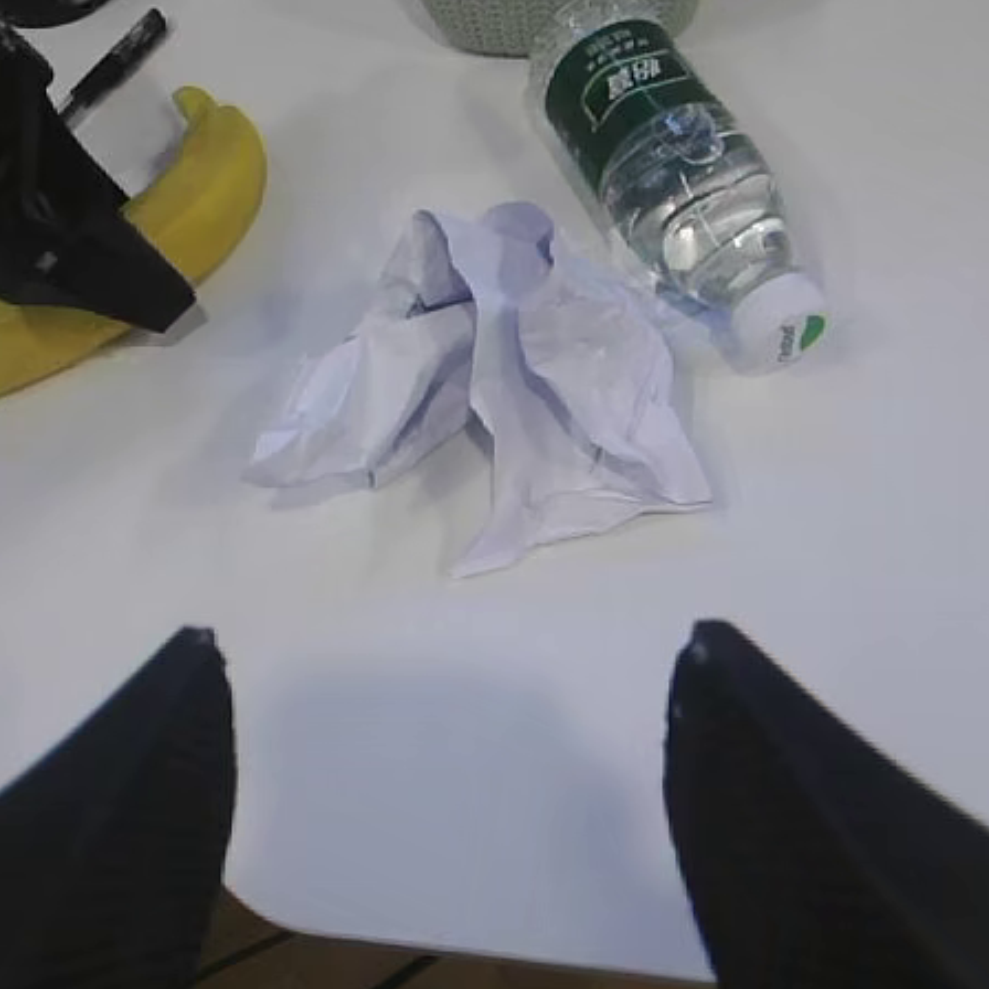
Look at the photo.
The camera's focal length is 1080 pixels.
<question>Required end-effector translation to the dark green label at pixel (628, 73)?</question>
<answer>right by 7.8 centimeters, up by 2.5 centimeters and forward by 33.5 centimeters</answer>
<question>How deep is the paper at pixel (488, 325) relative to the fingertips, in the gripper's pointing direction?</question>
<answer>23.1 centimeters</answer>
<question>How far is the paper at pixel (488, 325) laterally from where the fingertips are?</question>
<answer>right by 1.9 centimeters</answer>
<question>How far do I shift left or right to line up with the bottle at pixel (685, 188)?</question>
<answer>right by 9.5 centimeters</answer>
<question>How far forward of the tool tip is the bottle at pixel (685, 188), along the tool axis?</question>
<answer>29.6 centimeters</answer>
